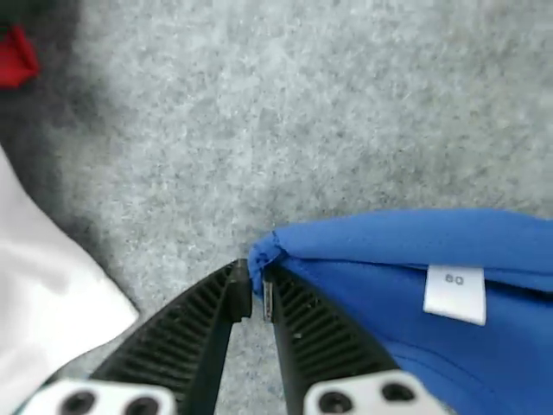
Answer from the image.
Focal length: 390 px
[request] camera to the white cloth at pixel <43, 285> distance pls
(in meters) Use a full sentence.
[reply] The range from the camera to the white cloth at pixel <43, 285> is 0.129 m.
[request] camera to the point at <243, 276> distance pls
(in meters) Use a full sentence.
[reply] The range from the camera to the point at <243, 276> is 0.114 m.
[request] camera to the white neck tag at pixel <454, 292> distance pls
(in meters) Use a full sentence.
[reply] The range from the camera to the white neck tag at pixel <454, 292> is 0.110 m.
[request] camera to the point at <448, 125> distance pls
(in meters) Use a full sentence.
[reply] The range from the camera to the point at <448, 125> is 0.120 m.
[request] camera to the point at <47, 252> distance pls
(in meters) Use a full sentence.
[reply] The range from the camera to the point at <47, 252> is 0.127 m.
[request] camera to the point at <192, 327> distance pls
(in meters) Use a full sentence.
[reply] The range from the camera to the point at <192, 327> is 0.094 m.
